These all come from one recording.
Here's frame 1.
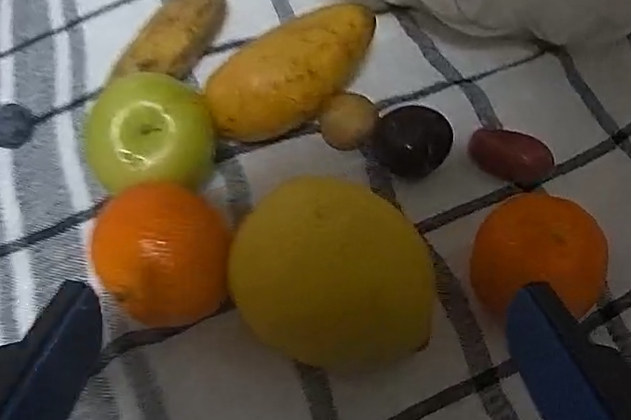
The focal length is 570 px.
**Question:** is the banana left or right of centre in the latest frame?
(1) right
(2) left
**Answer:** 2

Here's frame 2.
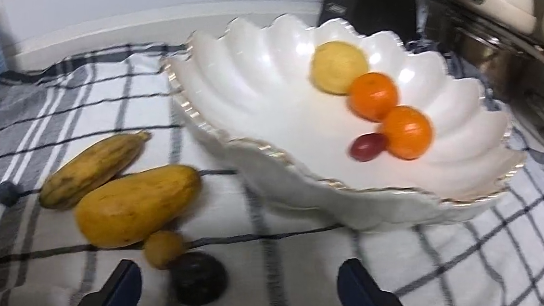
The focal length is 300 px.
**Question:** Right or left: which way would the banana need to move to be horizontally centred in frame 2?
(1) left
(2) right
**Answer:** 2

